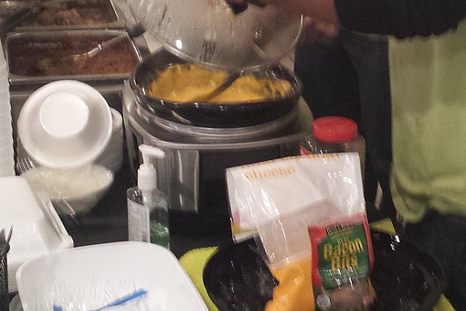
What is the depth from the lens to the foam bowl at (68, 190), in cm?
110.6
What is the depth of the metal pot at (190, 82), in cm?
114.6
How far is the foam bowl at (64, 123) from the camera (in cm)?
115.9
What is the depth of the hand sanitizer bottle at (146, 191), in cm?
99.1
